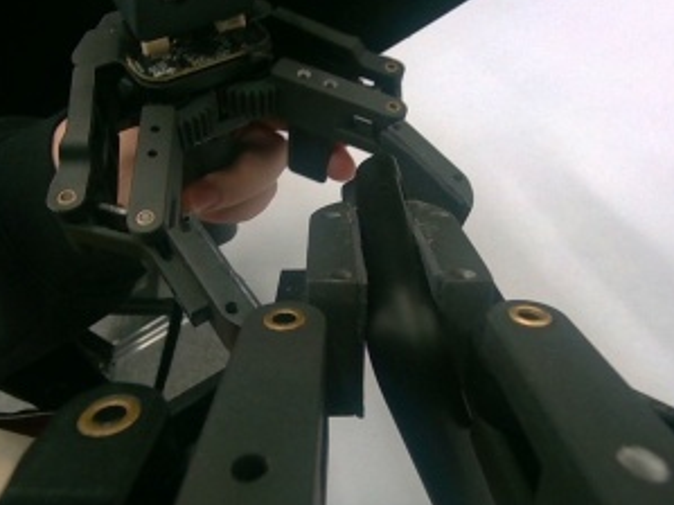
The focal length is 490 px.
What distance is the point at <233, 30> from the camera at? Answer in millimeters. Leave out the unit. 169
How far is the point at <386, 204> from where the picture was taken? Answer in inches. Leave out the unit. 4.4
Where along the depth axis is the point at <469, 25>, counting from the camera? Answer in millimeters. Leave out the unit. 457
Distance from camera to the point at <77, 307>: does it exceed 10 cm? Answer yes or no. Yes.
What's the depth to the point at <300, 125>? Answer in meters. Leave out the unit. 0.175
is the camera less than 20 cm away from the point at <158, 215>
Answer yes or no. Yes.
